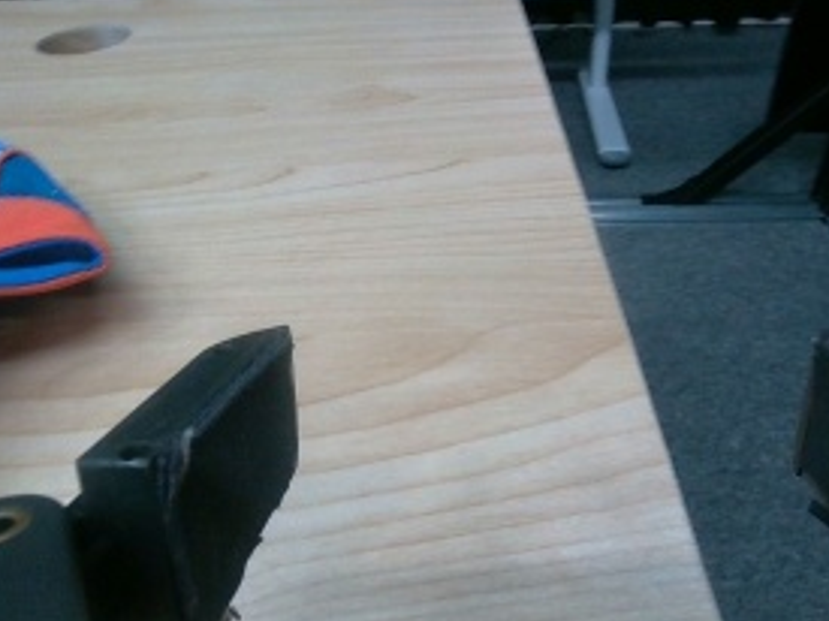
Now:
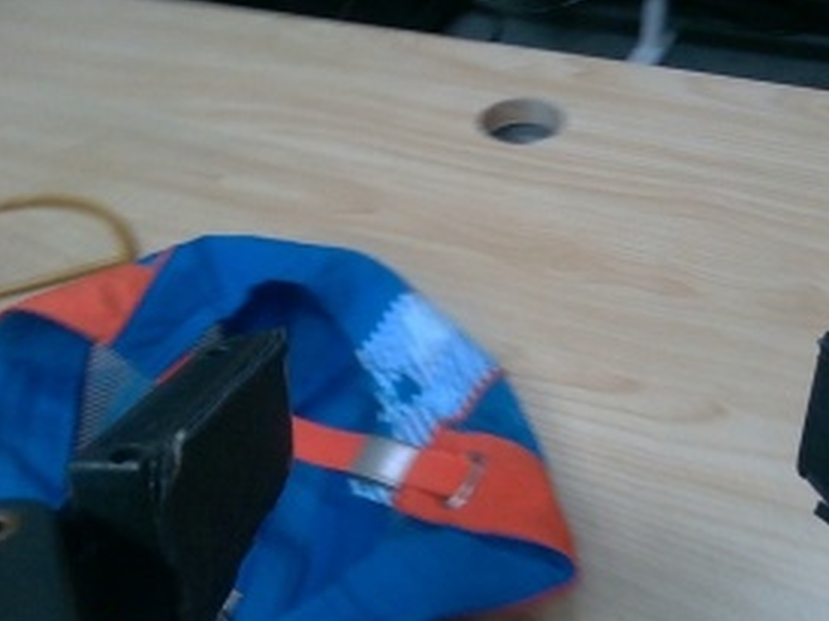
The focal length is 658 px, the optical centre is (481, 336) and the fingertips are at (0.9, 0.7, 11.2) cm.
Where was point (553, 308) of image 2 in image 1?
[118, 147]
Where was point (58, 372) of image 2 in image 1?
out of view
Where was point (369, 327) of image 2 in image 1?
out of view
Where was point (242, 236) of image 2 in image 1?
out of view
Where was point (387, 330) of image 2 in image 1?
out of view
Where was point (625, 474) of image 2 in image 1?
[196, 232]
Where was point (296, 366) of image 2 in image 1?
out of view
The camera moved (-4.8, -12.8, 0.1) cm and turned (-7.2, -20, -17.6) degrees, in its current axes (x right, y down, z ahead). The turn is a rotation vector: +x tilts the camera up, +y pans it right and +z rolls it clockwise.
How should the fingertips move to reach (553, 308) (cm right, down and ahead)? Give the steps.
In image 1: (118, 147)
Lens distortion: small
Without the rotation = (118, 147) rotated by (7.2, 20, 17.6) degrees = (444, 16)
Disparity in y = 16 - 308 = -292 px
Pixels from centre = 16 - 336 = -320 px
Depth = (focal length · move down - pixels from centre · move ahead) / disparity = (658 · (-12.8) - (-320) · 0.1) / (-292) = (-8422.4 - (-32)) / (-292) = -8390.4 / (-292) = 28.7 cm
Right of the camera = (x - centre x) · depth / focal length = (553 - 481) · 28.7 / 658 = 3.1 cm
Down from the camera = (y - centre y) · depth / focal length = (308 - 336) · 28.7 / 658 = -1.2 cm
From the fingertips = (right, down, depth) - fingertips = (3.1, -1.2, 28.7) - (0.9, 0.7, 11.2) = (2.2, -1.9, 17.5) cm
Would closing now pinch that exact spot? no
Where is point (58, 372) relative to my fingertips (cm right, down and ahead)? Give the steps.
In image 1: out of view, so can't triangulate
Depth by eye ≈ 21.9 cm
Right of the camera = (x - centre x) · depth / focal length = (58 - 481) · 21.9 / 658 = -14.1 cm
Down from the camera = (y - centre y) · depth / focal length = (372 - 336) · 21.9 / 658 = 1.2 cm
From the fingertips = (right, down, depth) - fingertips = (-14.1, 1.2, 21.9) - (0.9, 0.7, 11.2) = (-15.0, 0.5, 10.7) cm
Would closing now pinch that exact spot? no
